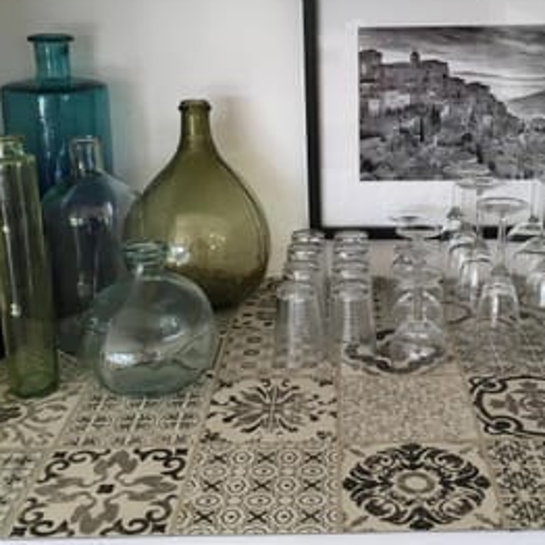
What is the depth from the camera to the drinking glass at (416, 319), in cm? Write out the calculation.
Opposite edges: (414, 268), (430, 362)
Actual size across the line of sight ≈ 11.9 cm
Size in the image = √((430 - 414)² + (362 - 268)²) = 95 px
Focal length ≈ 920 px
Distance = focal length · actual size / size in the image = 920 · 11.9 / 95 = 115.2 cm
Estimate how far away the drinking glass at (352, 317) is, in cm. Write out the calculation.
Opposite edges: (348, 279), (353, 350)
Actual size across the line of sight ≈ 8.9 cm
Size in the image = √((353 - 348)² + (350 - 279)²) = 71 px
Distance = focal length · actual size / size in the image = 920 · 8.9 / 71 = 115.3 cm
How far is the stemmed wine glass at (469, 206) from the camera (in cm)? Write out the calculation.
Opposite edges: (493, 176), (468, 299)
Actual size across the line of sight ≈ 16.5 cm
Size in the image = √((493 - 468)² + (299 - 176)²) = 126 px
Distance = focal length · actual size / size in the image = 920 · 16.5 / 126 = 120.5 cm
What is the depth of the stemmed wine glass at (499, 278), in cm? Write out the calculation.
Opposite edges: (499, 196), (497, 327)
Actual size across the line of sight ≈ 16.7 cm
Size in the image = √((499 - 497)² + (327 - 196)²) = 131 px
Distance = focal length · actual size / size in the image = 920 · 16.7 / 131 = 117.3 cm
